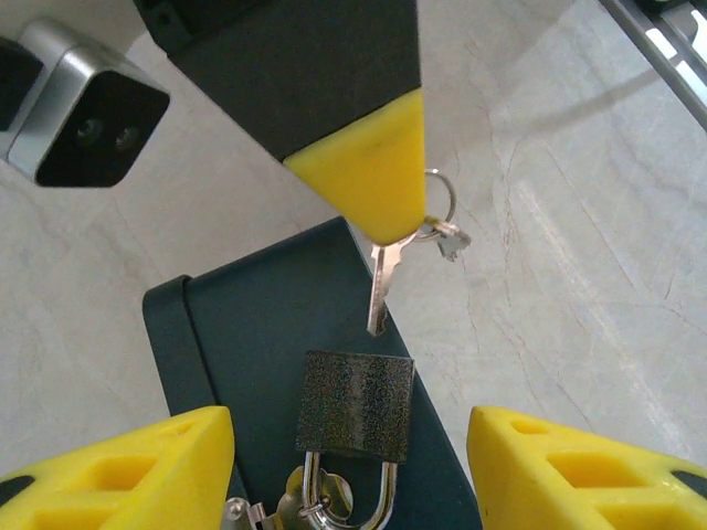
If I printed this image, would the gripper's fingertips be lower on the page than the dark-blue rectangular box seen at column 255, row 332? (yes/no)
Yes.

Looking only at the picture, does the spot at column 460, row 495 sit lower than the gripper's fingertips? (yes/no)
Yes.

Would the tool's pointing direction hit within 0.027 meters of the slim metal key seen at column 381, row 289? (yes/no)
Yes

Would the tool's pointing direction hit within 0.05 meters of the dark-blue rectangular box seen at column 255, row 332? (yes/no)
Yes

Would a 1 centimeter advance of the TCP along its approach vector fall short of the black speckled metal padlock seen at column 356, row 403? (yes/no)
Yes

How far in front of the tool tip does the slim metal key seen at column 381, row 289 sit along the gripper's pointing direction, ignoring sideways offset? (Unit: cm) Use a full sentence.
The remaining forward travel before the fingers are even with the slim metal key seen at column 381, row 289 is 3.7 centimeters.

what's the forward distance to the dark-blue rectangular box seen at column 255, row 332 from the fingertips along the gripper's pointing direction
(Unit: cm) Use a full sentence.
Moving straight along its axis, the tool tip reaches the level of the dark-blue rectangular box seen at column 255, row 332 after 4.8 centimeters.

